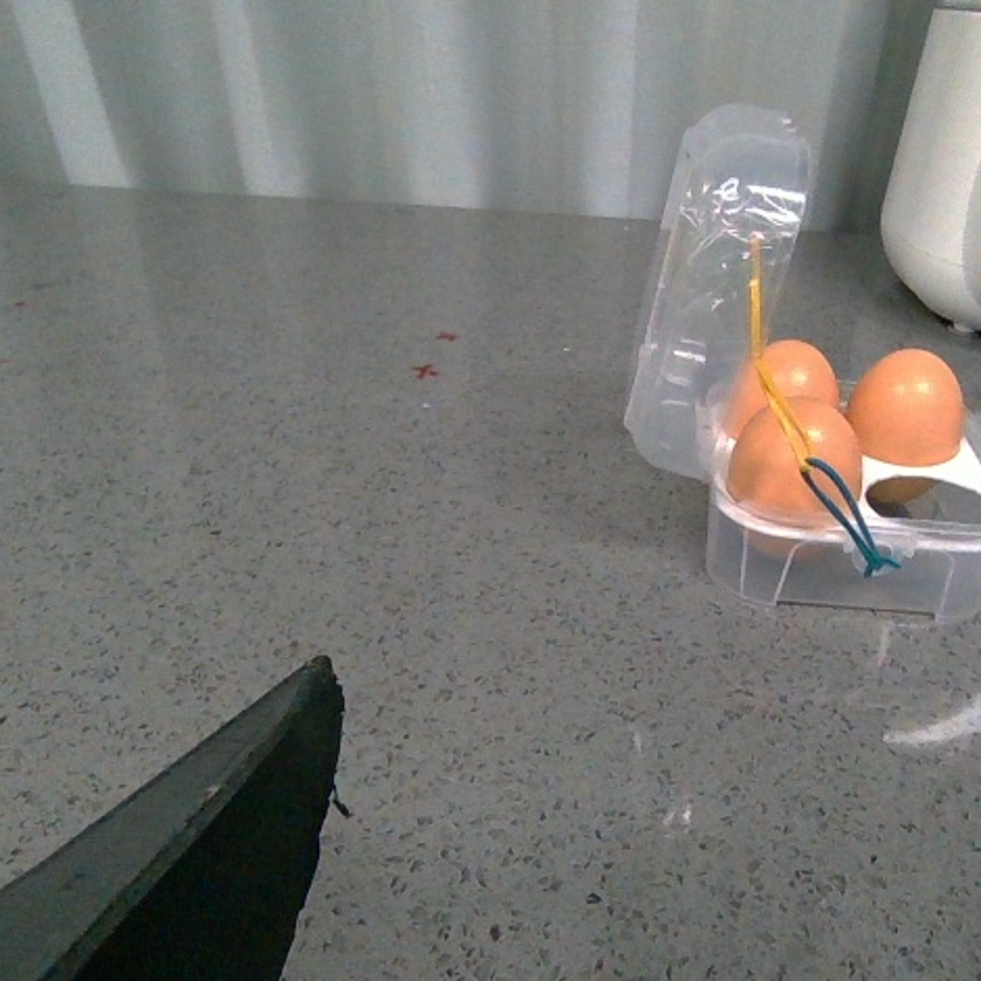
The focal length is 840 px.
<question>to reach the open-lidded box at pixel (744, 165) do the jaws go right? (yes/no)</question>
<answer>Yes.</answer>
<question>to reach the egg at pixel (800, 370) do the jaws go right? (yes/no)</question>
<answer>Yes.</answer>
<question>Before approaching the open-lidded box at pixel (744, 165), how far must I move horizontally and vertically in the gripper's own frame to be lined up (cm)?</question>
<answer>Right 3.1 centimeters, up 3.7 centimeters.</answer>
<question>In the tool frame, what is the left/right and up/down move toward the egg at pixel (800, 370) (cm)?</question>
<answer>Right 5.9 centimeters, down 3.3 centimeters.</answer>
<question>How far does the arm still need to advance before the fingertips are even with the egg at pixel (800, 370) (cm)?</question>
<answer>About 19.9 centimeters.</answer>
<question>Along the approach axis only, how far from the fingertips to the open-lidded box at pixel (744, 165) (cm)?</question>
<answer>About 17.5 centimeters.</answer>
